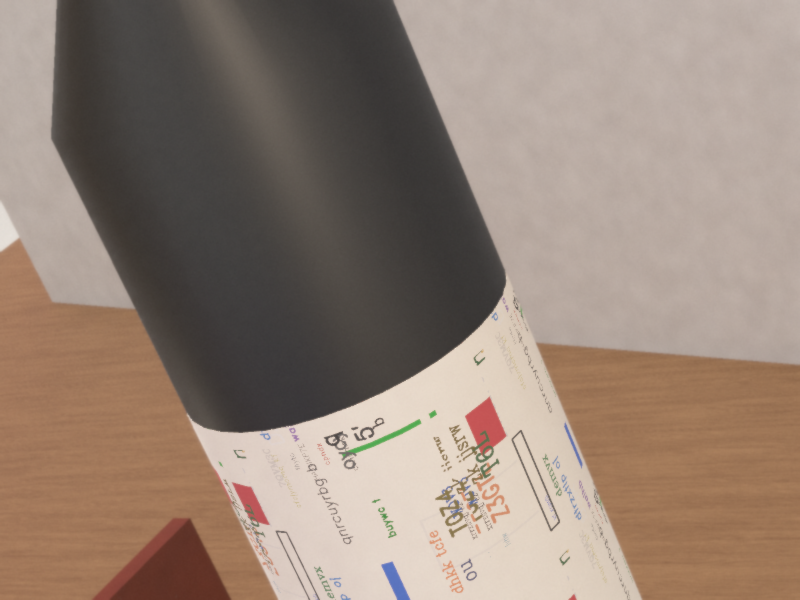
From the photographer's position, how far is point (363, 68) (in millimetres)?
446

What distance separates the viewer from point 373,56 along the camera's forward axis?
44.9 centimetres

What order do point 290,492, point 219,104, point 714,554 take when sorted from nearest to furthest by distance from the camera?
point 219,104
point 290,492
point 714,554

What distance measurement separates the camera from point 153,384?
496.3cm

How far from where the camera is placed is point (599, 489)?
11.815 ft

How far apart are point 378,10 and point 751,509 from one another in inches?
117.11

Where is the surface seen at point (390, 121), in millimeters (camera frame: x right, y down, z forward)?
(-2, -41, 452)

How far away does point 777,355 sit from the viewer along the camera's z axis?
3.76 metres

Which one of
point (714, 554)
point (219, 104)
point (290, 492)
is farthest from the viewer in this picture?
point (714, 554)

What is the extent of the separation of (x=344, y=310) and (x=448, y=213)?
36mm

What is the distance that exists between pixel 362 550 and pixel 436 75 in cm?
359.4

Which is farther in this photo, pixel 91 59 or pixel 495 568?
pixel 495 568

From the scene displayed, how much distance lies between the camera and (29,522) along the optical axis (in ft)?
14.73

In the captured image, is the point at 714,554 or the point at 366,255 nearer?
the point at 366,255

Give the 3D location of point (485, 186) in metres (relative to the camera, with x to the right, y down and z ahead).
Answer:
(0.178, -0.236, 4.114)

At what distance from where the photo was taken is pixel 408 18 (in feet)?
13.11

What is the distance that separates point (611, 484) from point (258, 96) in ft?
10.56

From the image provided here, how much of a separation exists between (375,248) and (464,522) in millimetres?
72

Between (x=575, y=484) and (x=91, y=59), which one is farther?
(x=575, y=484)

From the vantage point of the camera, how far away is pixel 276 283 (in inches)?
17.63

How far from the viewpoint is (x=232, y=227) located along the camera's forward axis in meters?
0.44

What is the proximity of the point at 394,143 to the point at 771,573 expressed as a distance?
110.06 inches

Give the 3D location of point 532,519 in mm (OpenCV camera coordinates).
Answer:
(32, 54, 484)
